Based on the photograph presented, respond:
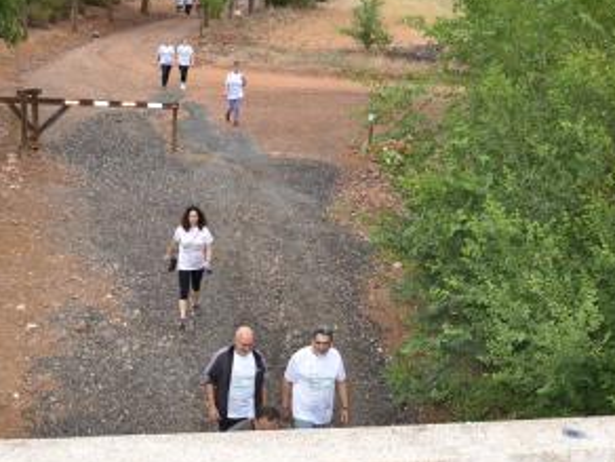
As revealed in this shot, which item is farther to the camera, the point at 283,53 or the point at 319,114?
the point at 283,53

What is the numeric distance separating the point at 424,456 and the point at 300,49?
30.9m

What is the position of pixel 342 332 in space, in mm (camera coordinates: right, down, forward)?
(377, 1122, 11198)

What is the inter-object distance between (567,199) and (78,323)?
211 inches

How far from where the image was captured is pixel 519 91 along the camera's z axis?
28.6ft

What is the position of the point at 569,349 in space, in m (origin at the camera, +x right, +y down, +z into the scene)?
(1.71, 0.78, 6.82)

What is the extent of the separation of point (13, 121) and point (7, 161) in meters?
3.57

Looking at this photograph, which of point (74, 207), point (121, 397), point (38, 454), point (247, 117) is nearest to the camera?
point (38, 454)

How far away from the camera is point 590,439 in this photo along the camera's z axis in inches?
220

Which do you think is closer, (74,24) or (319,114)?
(319,114)

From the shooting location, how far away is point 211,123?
2221 cm

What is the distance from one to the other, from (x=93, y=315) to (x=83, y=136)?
31.1 feet

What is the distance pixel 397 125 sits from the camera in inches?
448

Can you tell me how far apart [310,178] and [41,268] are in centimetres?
708

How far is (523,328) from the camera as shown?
7403 mm

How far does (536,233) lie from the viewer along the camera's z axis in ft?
24.8

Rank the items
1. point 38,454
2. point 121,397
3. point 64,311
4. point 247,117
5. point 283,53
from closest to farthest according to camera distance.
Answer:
point 38,454 < point 121,397 < point 64,311 < point 247,117 < point 283,53

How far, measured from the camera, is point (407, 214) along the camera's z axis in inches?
416

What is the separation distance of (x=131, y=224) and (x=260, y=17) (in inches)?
1174

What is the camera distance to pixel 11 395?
8980mm

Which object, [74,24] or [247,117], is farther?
[74,24]

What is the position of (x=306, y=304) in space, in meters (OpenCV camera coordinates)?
(-0.02, 0.87, 11.91)

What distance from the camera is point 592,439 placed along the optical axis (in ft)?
18.3
